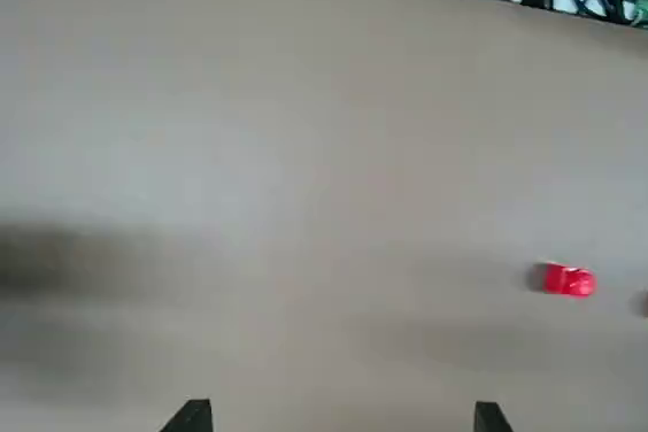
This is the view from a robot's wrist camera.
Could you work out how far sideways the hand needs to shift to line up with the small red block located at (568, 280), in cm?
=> The lateral move that lines the hand up with the small red block located at (568, 280) is 22.4 cm to the right.
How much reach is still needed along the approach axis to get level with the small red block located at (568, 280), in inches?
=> Measured along the approach axis, the fingertips are short of the small red block located at (568, 280) by 13.6 in.
